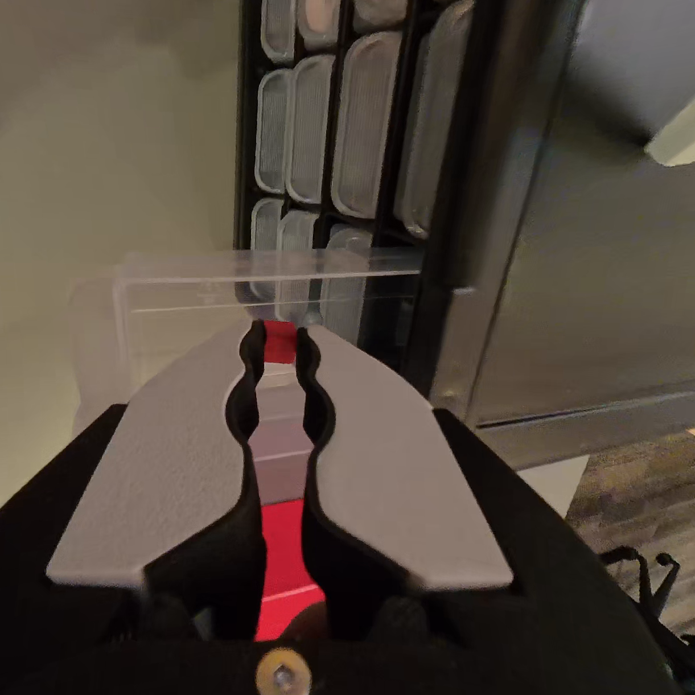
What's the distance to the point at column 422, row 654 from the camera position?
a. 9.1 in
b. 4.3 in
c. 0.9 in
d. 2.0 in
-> d
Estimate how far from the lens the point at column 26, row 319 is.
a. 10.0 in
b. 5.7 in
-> a
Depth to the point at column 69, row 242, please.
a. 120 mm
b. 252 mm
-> b
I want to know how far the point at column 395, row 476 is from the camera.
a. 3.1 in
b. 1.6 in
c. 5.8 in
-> a
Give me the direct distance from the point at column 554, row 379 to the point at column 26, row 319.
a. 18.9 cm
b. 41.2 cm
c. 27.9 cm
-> c
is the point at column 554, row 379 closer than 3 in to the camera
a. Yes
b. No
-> b
